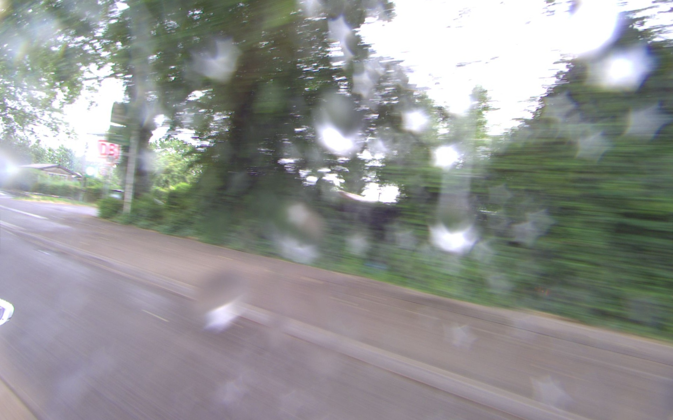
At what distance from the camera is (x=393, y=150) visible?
12774 millimetres

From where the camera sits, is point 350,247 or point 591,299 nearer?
point 591,299

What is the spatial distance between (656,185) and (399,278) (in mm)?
5081

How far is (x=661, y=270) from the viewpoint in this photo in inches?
236

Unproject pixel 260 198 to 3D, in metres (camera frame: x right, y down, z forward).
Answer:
(-2.49, -0.66, 11.17)

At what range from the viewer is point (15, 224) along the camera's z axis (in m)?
12.0

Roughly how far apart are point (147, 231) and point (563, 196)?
13.7m

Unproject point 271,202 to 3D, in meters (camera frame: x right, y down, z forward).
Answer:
(-2.13, -0.54, 11.13)

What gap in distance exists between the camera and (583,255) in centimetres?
644

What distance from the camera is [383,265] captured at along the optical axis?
10.2m

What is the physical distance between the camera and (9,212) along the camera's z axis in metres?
15.5

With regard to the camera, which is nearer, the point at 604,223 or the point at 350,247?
the point at 604,223

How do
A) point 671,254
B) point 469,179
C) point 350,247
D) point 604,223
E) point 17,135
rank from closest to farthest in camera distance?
1. point 671,254
2. point 604,223
3. point 469,179
4. point 350,247
5. point 17,135

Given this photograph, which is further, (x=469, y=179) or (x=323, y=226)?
(x=323, y=226)

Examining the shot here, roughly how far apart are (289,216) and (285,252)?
1082 millimetres

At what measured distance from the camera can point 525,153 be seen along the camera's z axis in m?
7.00

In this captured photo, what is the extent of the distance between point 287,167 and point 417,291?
5.52 meters

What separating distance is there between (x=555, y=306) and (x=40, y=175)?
4398cm

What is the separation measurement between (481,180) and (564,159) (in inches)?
66.1

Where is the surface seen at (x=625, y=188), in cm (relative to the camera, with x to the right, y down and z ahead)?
(505, -53, 607)

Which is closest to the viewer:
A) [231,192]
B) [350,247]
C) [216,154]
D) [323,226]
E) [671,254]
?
[671,254]

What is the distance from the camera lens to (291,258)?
10.1m

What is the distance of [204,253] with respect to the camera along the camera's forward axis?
9.80 meters
